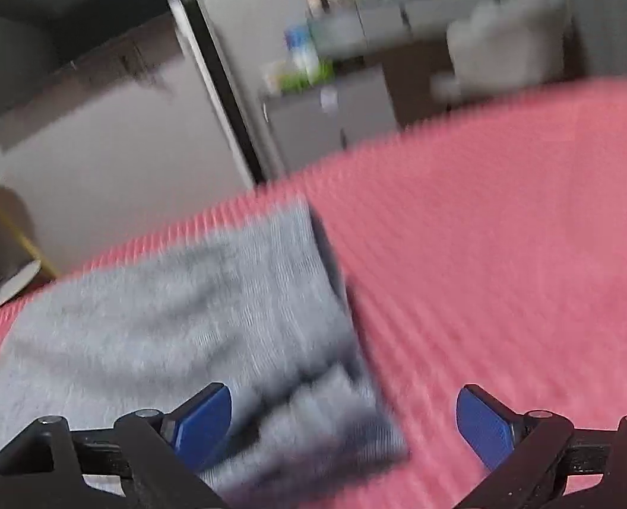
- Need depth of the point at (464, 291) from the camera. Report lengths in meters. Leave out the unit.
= 0.285
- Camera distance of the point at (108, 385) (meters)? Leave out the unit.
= 0.264
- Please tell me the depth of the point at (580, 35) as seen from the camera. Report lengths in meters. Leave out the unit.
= 1.267
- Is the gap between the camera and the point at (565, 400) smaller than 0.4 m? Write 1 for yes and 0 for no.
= 1
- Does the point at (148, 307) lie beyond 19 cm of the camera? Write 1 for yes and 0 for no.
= 1
